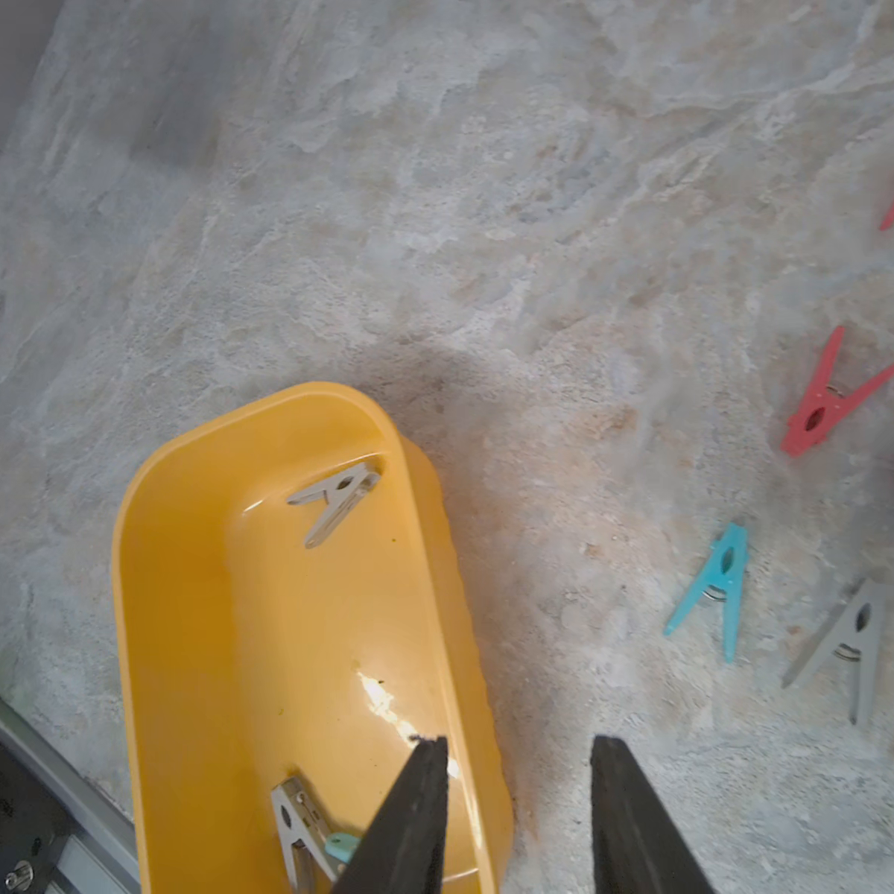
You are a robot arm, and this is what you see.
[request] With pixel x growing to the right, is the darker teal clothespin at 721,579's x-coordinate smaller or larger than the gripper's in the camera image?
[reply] Larger.
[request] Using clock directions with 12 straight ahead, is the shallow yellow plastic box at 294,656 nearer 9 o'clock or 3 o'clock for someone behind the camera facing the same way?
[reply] 9 o'clock.
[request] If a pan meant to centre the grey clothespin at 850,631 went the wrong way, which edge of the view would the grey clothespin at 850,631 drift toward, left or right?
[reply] Right.
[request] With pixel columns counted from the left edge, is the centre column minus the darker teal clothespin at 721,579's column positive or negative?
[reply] Negative.
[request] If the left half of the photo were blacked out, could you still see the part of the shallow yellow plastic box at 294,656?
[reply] No.
